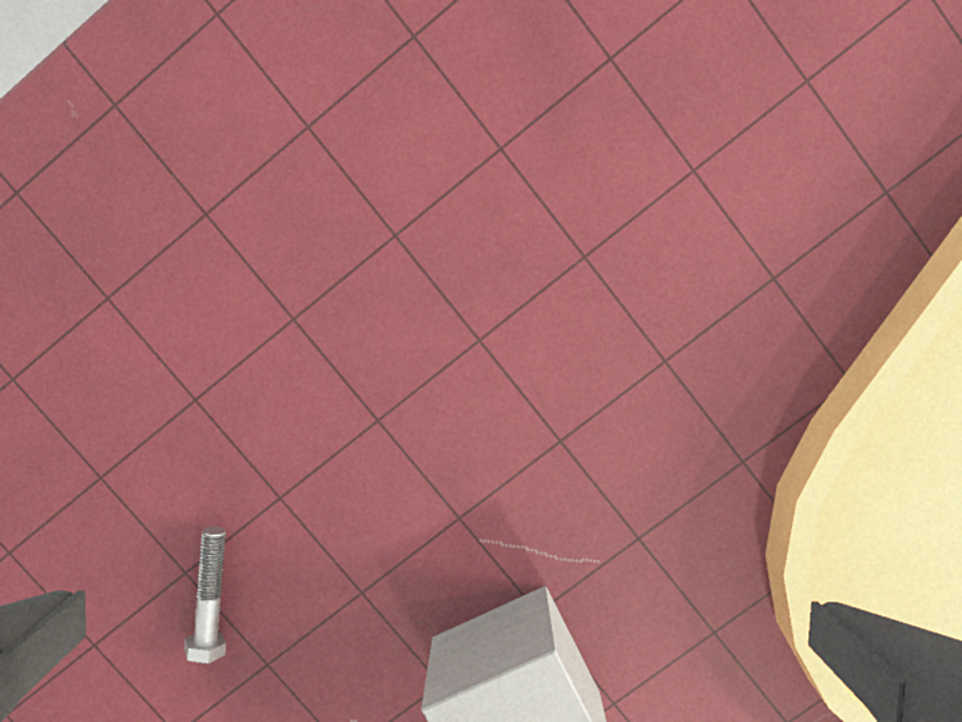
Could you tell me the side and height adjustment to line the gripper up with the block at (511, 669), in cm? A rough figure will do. 1 cm to the right, 4 cm down
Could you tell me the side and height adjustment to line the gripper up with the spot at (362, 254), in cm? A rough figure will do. 2 cm to the left, 5 cm up
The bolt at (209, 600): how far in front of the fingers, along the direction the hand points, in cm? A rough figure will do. 9 cm
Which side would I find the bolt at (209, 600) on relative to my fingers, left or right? Left
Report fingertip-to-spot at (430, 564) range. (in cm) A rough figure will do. 10 cm
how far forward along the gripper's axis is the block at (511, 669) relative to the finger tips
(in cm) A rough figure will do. 6 cm
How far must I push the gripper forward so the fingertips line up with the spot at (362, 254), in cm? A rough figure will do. 9 cm
